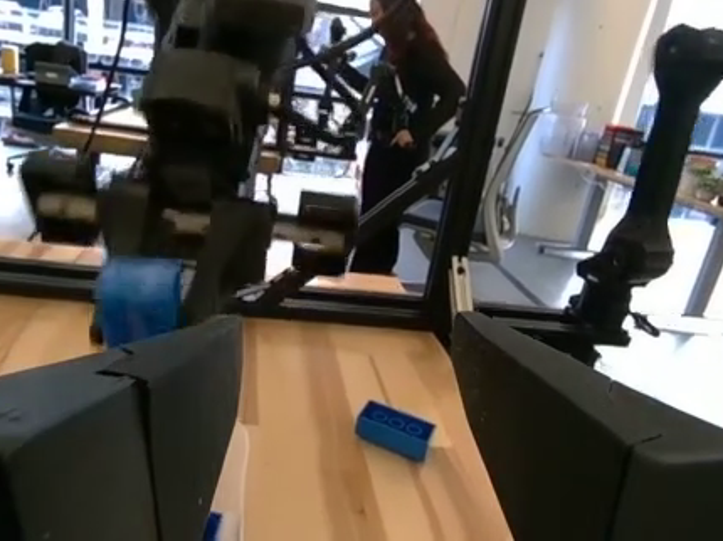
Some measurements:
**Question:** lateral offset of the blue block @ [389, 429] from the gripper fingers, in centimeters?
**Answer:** 7.0 cm right.

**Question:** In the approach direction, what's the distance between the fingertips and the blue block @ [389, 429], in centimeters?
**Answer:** Approx. 29.9 cm.

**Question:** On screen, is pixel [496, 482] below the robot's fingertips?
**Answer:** Yes.

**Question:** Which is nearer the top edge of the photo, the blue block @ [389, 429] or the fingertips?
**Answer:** The fingertips.

